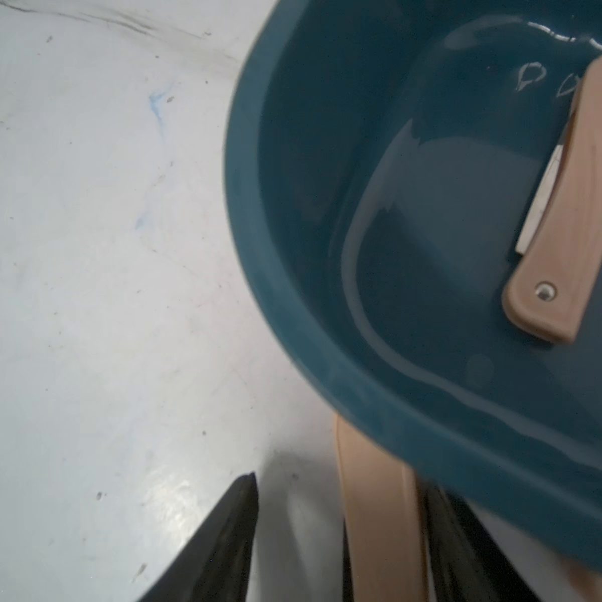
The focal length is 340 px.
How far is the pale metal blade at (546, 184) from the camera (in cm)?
11.6
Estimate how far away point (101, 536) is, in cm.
9.9
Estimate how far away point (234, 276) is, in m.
0.118
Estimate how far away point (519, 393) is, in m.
0.099
